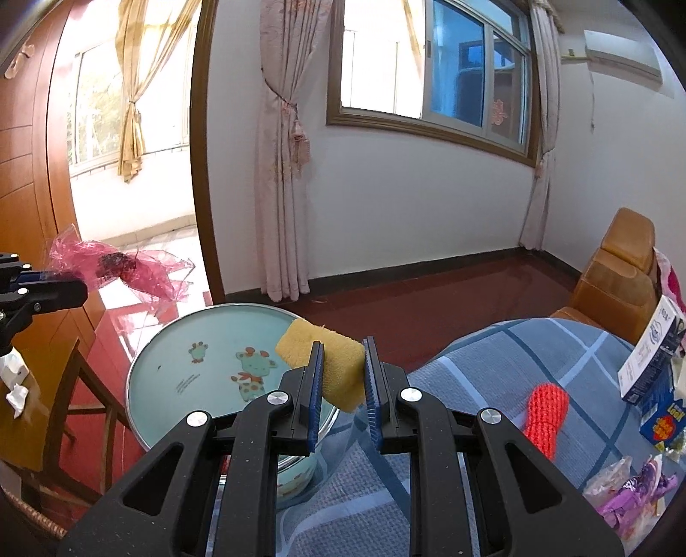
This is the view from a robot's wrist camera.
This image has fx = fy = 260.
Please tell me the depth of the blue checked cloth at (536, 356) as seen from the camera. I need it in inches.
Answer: 9.1 inches.
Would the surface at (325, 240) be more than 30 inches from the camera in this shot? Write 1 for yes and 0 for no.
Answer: 1
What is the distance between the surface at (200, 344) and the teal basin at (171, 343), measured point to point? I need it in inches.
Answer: 1.7 inches.
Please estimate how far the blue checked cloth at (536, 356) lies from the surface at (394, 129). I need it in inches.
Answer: 47.2 inches.
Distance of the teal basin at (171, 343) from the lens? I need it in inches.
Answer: 10.5 inches.
